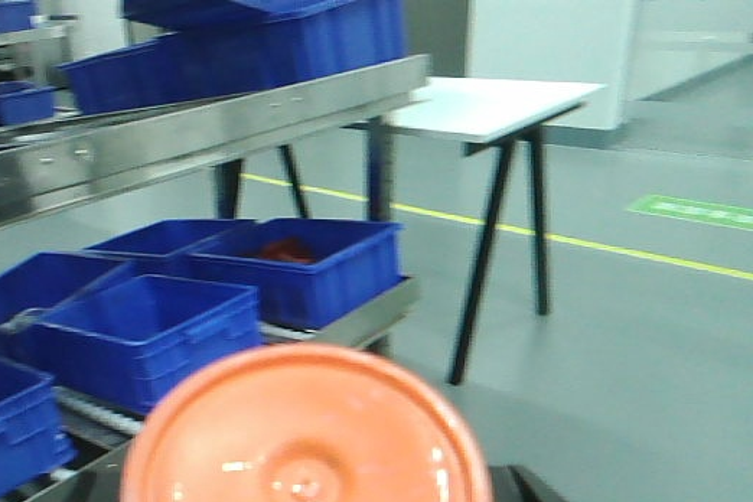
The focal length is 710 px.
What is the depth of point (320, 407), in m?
0.098
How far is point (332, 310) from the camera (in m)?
1.596
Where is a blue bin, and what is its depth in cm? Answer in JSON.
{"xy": [303, 296], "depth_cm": 154.8}
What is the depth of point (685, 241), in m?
3.557
